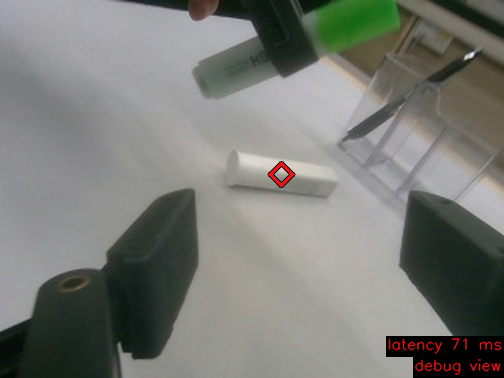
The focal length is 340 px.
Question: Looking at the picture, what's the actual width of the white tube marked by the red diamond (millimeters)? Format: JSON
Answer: {"estimate_mm": 25}

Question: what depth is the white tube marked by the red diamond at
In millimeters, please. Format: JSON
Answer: {"estimate_mm": 258}

